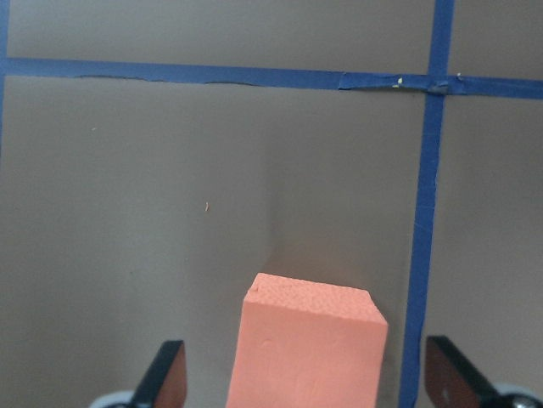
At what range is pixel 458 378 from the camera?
0.389 ft

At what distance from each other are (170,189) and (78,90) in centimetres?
7.5

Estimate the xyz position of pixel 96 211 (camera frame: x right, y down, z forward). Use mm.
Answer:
(-100, 3, 223)

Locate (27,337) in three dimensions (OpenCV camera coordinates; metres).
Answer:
(-0.144, 0.078, 0.231)

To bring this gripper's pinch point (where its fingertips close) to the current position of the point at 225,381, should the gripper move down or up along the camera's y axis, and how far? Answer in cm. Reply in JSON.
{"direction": "down", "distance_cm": 4.2}

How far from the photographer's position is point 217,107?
214 millimetres

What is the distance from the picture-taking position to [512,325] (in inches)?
8.24

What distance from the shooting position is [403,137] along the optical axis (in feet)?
0.680

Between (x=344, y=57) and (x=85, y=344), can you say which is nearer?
(x=344, y=57)

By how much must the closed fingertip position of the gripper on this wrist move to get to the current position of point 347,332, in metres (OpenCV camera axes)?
(0.018, -0.006, 0.001)

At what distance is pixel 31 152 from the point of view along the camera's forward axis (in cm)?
22.3

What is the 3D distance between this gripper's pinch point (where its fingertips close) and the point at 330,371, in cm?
1.6

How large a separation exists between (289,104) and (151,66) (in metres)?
0.078

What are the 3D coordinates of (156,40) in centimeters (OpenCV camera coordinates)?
(-6.3, -9.0, 21.4)

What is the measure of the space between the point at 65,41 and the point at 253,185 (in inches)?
5.17

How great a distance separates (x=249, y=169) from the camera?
0.704 ft

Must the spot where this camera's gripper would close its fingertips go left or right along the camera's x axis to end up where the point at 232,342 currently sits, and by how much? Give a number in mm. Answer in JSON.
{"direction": "left", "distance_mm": 35}

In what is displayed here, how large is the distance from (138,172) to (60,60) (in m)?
0.076

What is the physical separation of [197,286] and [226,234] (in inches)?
1.33

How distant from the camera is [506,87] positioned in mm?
202

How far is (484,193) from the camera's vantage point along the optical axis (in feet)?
0.676

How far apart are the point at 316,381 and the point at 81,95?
191 mm

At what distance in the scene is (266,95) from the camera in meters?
0.211

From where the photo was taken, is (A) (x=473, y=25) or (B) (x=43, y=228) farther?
(B) (x=43, y=228)

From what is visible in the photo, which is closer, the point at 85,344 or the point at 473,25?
the point at 473,25
